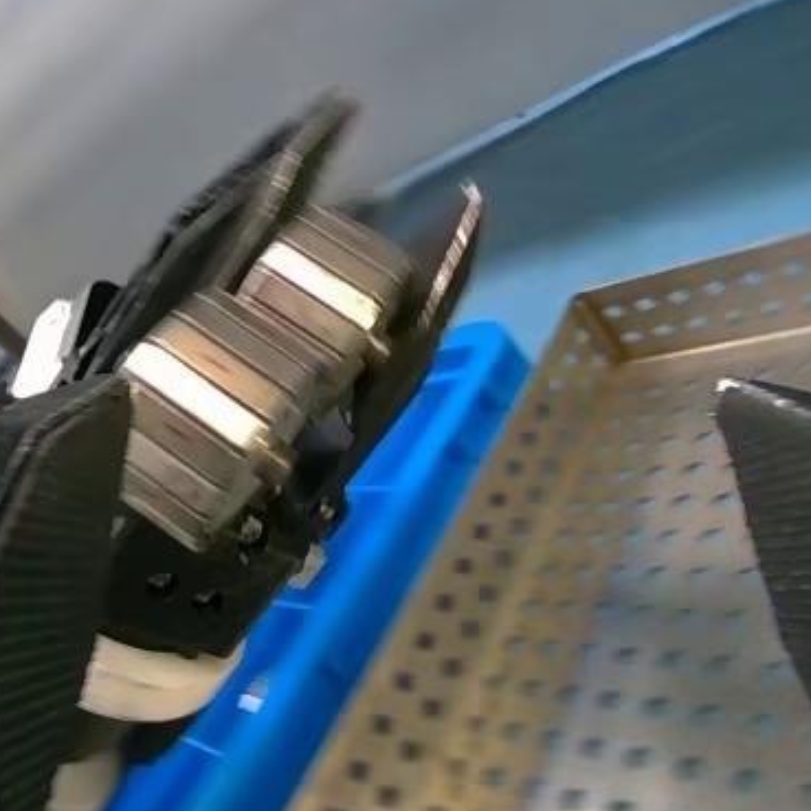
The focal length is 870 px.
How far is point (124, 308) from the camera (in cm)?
14.7
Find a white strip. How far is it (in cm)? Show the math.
Pixel: (282, 260)
Opposite edges: (266, 248), (377, 319)
Size in pixels = sqrt((377 - 266)^2 + (319 - 248)^2) = 132 px
Actual size: about 2.1 cm
Distance from the camera = focal length * actual size / size in pixels = 870 * 2.1 / 132 = 13.8 cm
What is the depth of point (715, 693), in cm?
23.0
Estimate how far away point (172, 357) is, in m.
0.126
